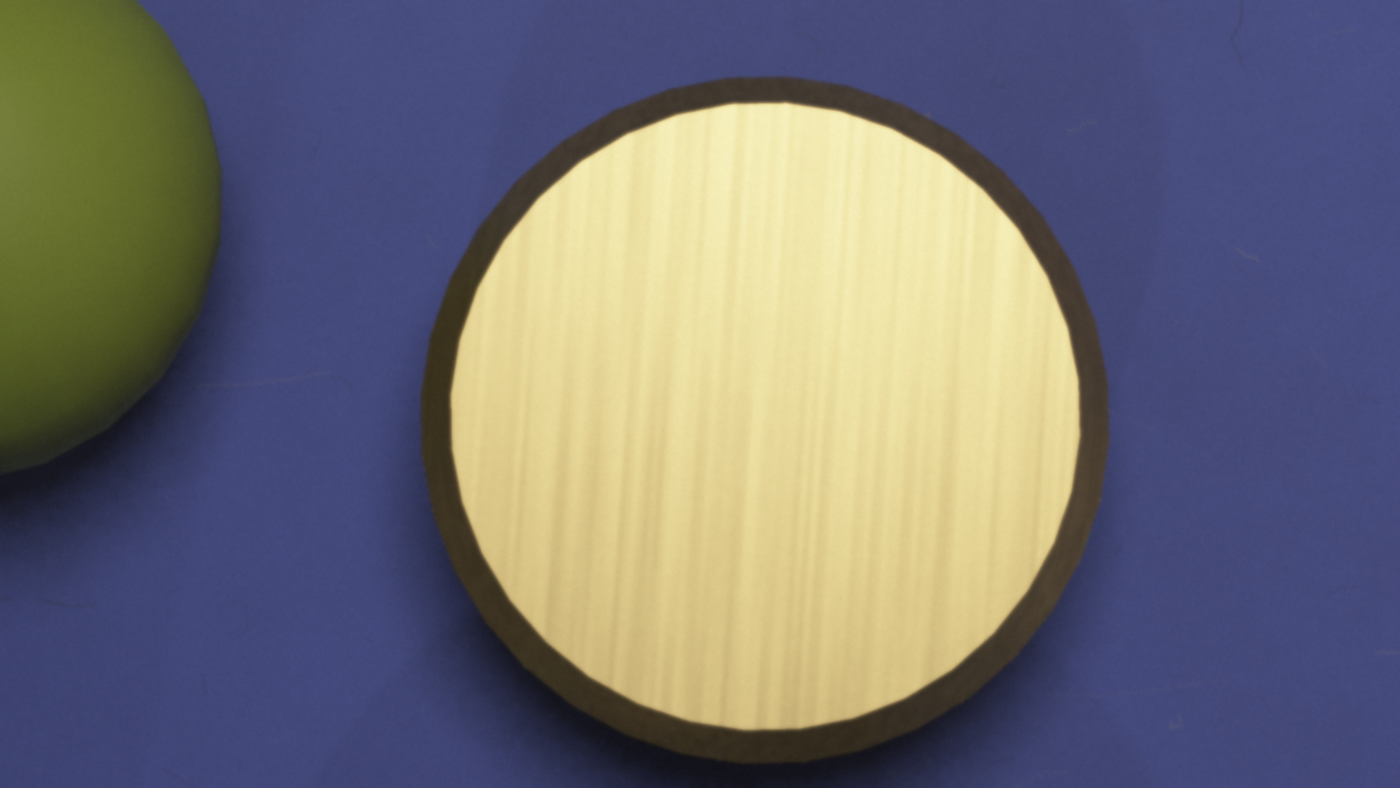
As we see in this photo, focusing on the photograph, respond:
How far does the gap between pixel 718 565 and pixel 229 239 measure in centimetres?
8.5

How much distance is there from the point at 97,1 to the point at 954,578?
125mm

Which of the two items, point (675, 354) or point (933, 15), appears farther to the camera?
point (933, 15)

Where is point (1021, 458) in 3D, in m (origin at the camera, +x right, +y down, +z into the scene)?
(0.039, 0.008, 0.602)

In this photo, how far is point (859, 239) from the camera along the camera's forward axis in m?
0.60

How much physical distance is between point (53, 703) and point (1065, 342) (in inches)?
5.50

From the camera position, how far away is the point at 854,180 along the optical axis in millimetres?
605

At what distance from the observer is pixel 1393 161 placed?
641 millimetres

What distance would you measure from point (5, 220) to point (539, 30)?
93mm

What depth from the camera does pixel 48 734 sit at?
2.081 ft

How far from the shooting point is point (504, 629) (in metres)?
0.60

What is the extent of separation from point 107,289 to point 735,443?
0.08 m

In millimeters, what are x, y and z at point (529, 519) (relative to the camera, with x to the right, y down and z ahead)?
(-21, 15, 602)

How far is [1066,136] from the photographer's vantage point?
0.64 meters

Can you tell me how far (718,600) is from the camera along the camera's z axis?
0.60m

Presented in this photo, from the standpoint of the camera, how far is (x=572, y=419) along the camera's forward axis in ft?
1.98

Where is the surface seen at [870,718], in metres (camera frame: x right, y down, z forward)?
(0.021, 0.040, 0.600)

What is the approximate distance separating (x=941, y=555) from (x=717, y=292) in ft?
0.14

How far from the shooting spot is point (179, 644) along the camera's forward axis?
63.5 centimetres
